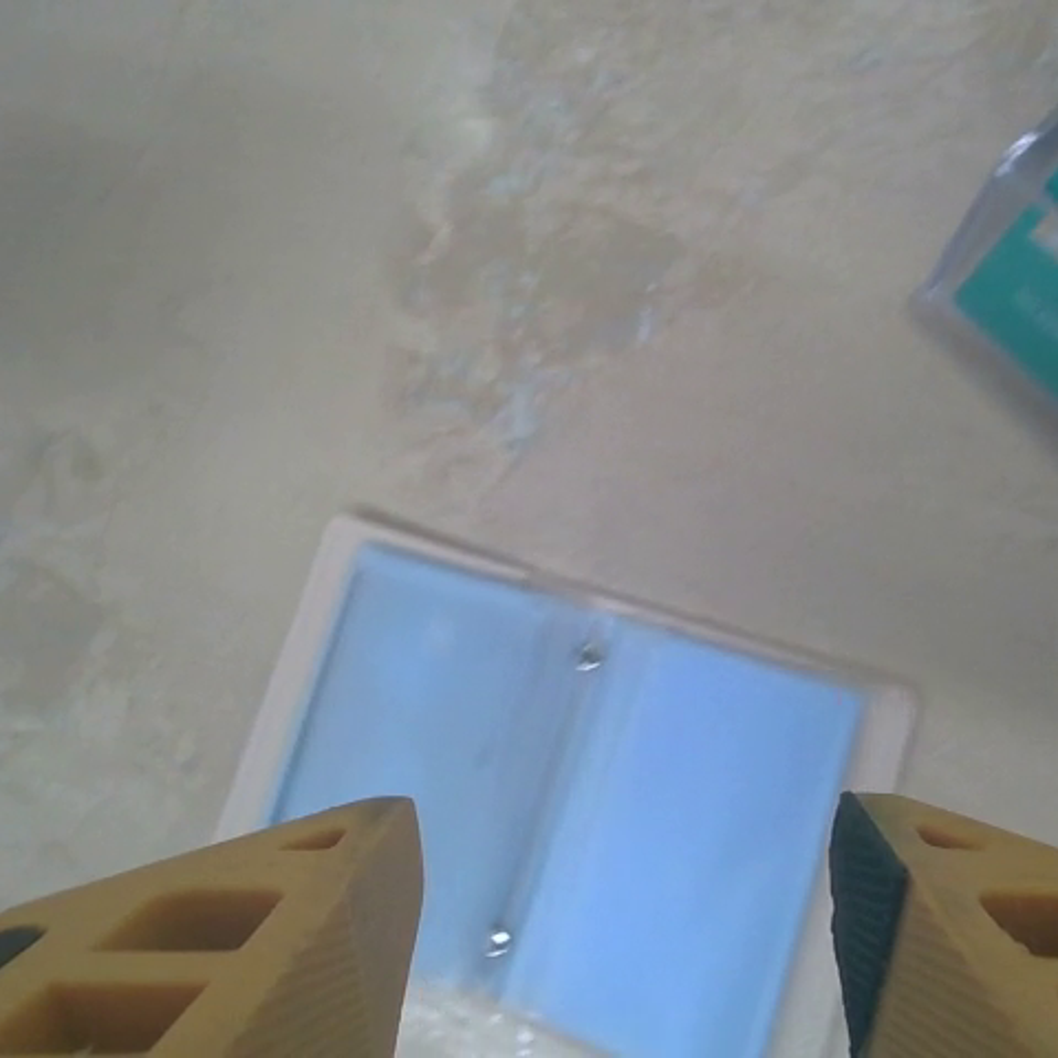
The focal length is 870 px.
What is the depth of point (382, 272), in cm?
26.1
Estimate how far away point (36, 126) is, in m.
0.30
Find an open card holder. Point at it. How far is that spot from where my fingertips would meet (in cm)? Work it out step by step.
Where the fingertips would meet: at (631, 836), depth ≈ 9.4 cm
Open card holder: at (477, 706), depth ≈ 22.4 cm
Ahead = object depth - fingertip depth = 22.4 - 9.4 = 13.0 cm
Right of the fingertips ≈ -3.9 cm
Down from the fingertips ≈ 1.3 cm
Distance = √(ahead² + right² + down²) = √(13.0² + (-3.9)² + 1.3²) = 13.6 cm
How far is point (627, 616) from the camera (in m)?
0.22
